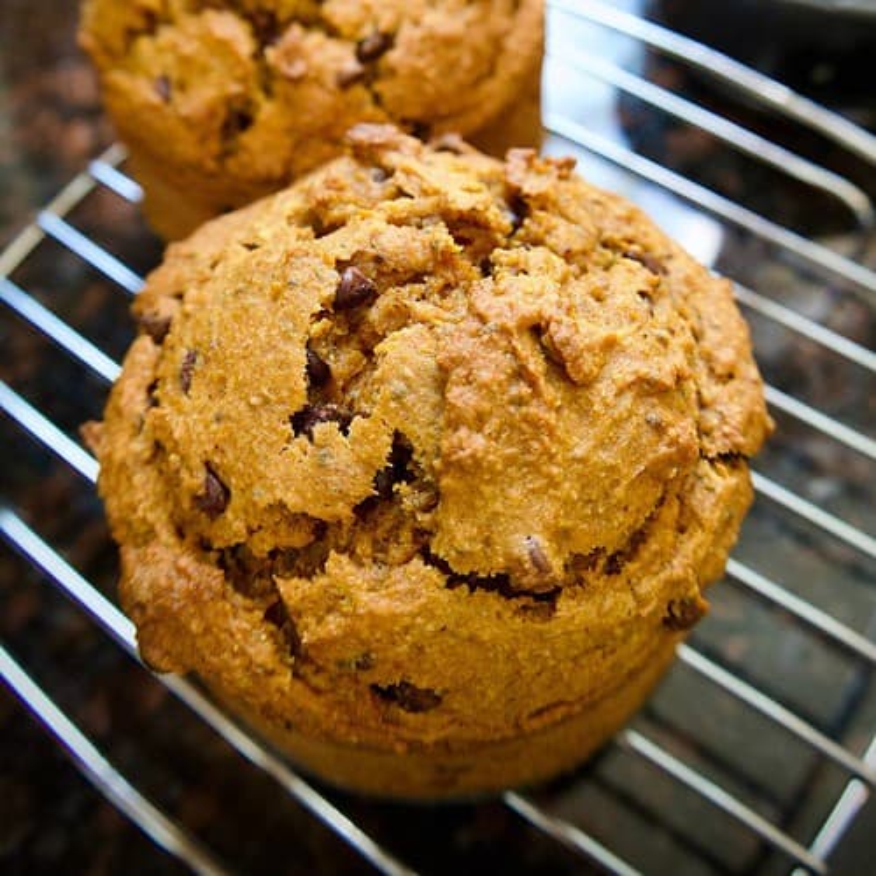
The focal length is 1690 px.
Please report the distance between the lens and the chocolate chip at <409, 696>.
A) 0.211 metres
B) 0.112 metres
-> A)
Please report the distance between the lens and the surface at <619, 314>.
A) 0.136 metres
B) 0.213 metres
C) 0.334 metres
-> B)
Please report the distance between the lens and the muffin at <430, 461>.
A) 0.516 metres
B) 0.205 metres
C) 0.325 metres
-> B)
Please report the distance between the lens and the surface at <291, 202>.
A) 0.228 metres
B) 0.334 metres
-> A)
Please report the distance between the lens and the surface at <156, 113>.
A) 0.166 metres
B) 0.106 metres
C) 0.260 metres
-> C)
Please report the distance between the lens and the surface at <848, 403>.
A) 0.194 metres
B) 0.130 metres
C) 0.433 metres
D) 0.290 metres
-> D)
